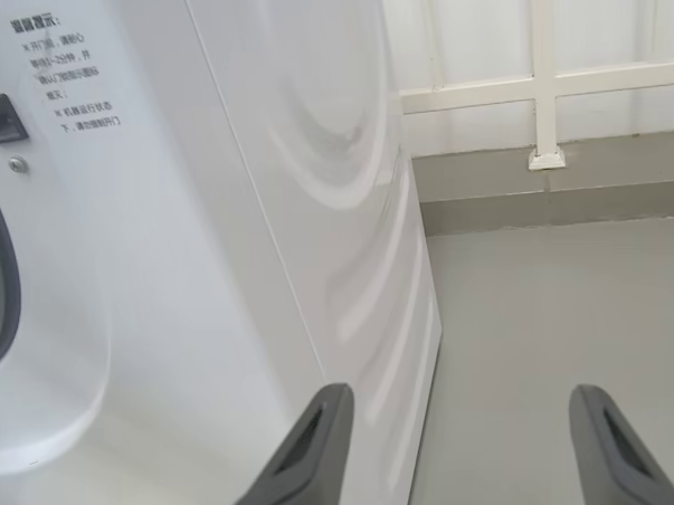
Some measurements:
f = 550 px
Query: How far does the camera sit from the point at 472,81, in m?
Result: 1.22 meters
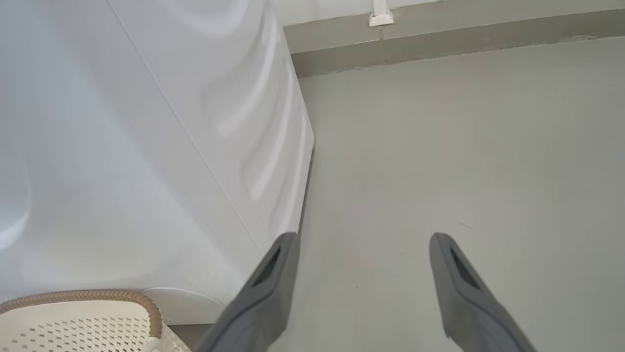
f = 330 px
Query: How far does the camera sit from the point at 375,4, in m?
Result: 1.05 meters
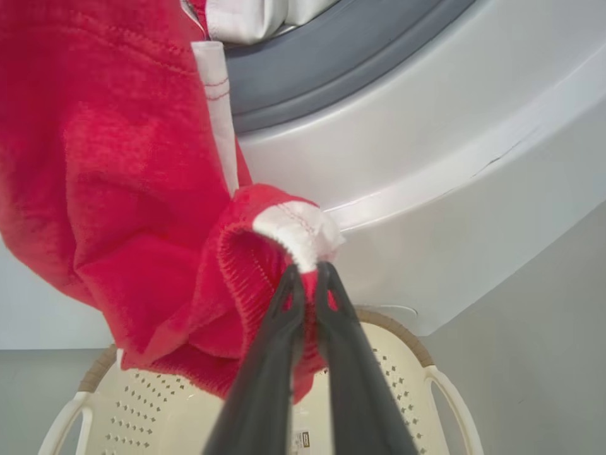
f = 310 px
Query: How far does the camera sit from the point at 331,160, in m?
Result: 0.19 meters
